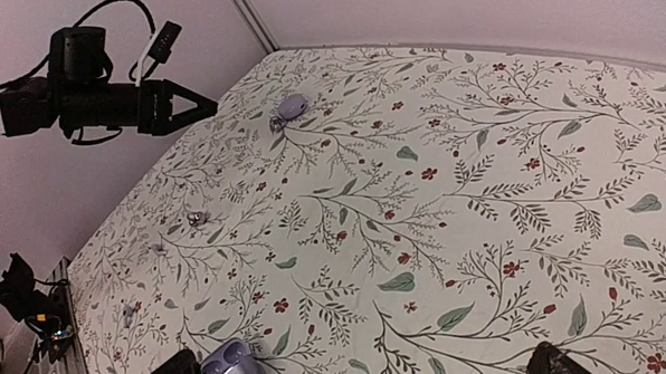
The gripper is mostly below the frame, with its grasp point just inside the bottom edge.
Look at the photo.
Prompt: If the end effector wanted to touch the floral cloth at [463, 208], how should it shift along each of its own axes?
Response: right 96 millimeters, down 83 millimeters, forward 235 millimeters

